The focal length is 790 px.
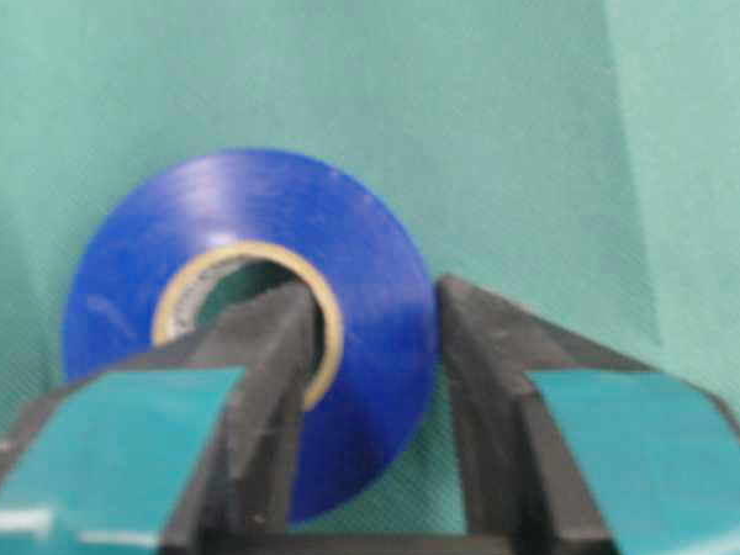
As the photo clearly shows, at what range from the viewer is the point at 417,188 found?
161mm

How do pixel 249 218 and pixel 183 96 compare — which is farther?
pixel 183 96

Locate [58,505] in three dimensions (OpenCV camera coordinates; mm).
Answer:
(-36, 26, 90)

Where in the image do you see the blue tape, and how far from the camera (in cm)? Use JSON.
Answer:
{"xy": [370, 286], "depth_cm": 13.3}

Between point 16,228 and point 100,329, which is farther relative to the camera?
point 16,228

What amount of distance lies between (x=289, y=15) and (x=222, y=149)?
0.103 feet

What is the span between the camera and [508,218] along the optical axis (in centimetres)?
16.1

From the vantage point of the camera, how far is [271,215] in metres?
0.14

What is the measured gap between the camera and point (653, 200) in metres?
0.16

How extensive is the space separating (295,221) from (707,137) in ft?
0.28

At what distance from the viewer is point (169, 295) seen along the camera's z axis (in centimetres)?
12.9

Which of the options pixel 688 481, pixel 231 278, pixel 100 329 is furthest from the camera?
pixel 231 278

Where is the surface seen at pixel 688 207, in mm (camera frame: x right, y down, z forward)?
(64, -14, 159)

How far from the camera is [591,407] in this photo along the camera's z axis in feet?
0.32

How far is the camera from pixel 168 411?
89 mm

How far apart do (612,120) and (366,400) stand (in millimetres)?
77

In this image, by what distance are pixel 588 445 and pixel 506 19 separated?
10.3 centimetres

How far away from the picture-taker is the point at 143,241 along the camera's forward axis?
13.2 centimetres
